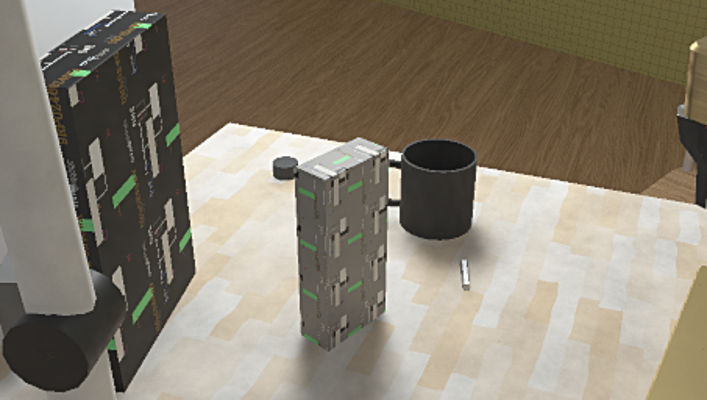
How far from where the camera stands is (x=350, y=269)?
30.03 inches

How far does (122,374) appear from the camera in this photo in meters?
0.72

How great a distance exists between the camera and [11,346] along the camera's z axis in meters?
0.55

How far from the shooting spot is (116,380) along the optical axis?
2.388 feet

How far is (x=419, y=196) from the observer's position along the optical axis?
93.9 cm

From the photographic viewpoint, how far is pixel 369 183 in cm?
73.9

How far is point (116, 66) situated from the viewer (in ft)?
2.18

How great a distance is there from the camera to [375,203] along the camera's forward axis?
0.76 meters

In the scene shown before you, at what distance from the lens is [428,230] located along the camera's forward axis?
37.59 inches
